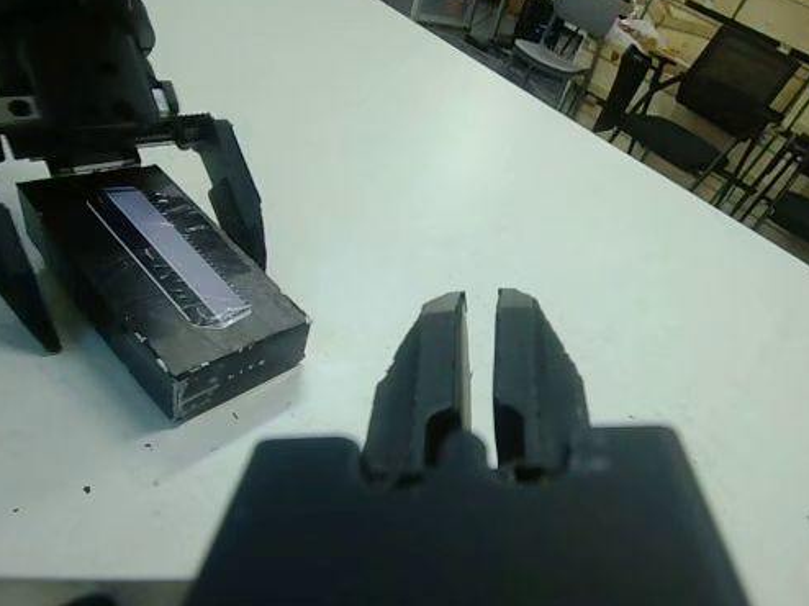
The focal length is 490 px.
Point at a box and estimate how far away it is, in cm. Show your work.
Pixel: (202, 326)
Opposite edges: (96, 327), (215, 226)
Size in pixels = sqrt((215 - 96)**2 + (327 - 226)**2) = 156 px
Real size ~ 6.0 cm
Distance = focal length * real size / size in pixels = 490 * 6.0 / 156 = 18.8 cm
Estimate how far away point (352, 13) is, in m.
0.656
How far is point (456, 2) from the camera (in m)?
3.798
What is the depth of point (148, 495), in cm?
15.4
